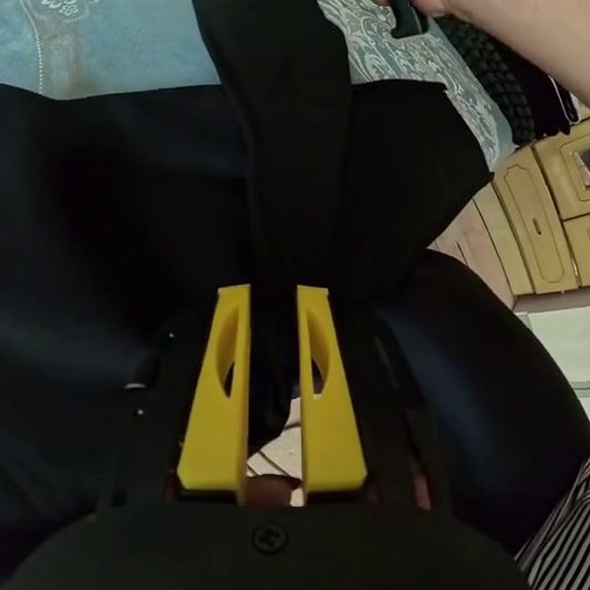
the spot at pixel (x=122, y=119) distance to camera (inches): 7.3
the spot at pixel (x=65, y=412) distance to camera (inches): 5.7
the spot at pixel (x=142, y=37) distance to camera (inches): 8.3
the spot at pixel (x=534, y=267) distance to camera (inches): 60.0
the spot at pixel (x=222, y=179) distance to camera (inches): 8.6
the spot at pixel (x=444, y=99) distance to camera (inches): 16.9
